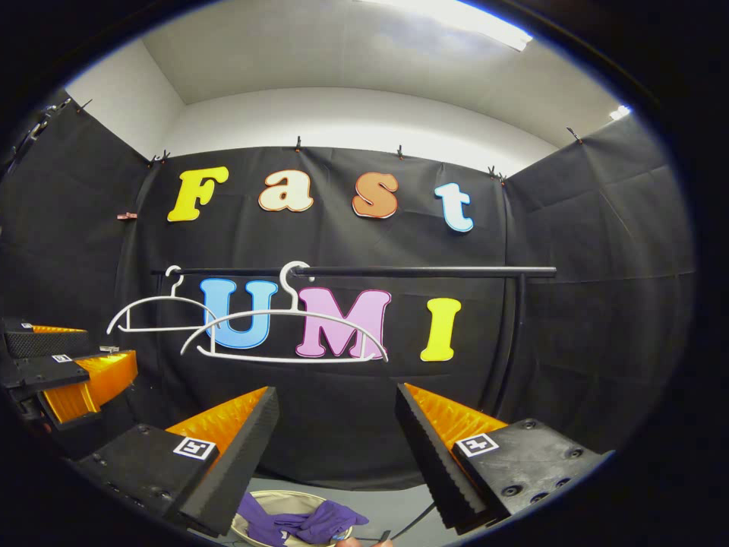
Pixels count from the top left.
farthest of the spot at (394, 160) and the spot at (280, 270): The spot at (394, 160)
the spot at (231, 221) camera range: 892 mm
distance from the spot at (280, 270) to the spot at (231, 221): 669 mm
measured depth of the spot at (155, 178): 802 mm
the spot at (487, 285) camera distance: 1056 mm
range to the spot at (395, 216): 1034 mm
the spot at (395, 216)–the spot at (487, 285) distance: 568 mm
